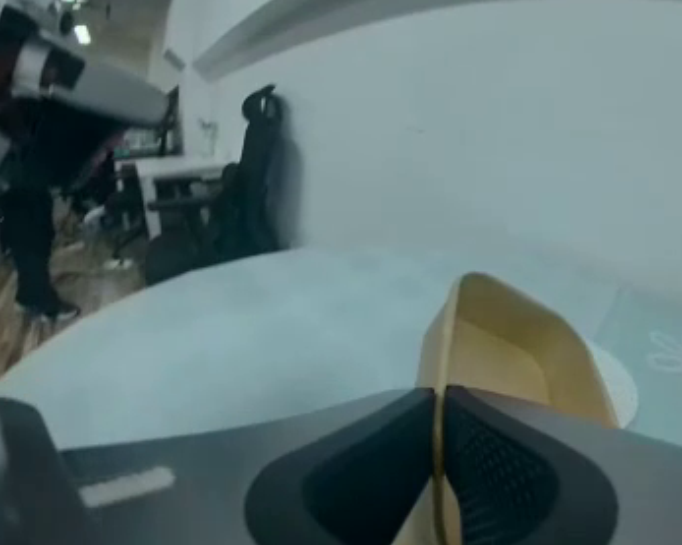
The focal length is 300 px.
Query: quick q: the point at <248, 384> farther from cam than the point at <240, 81>?
Result: Nope.
Query: Find the real distance, not the image one, between the point at <252, 378> and the point at <223, 323>.
Result: Approx. 117 mm.
Query: Estimate how far from the lens the point at <223, 323> is.
Result: Approx. 411 mm.
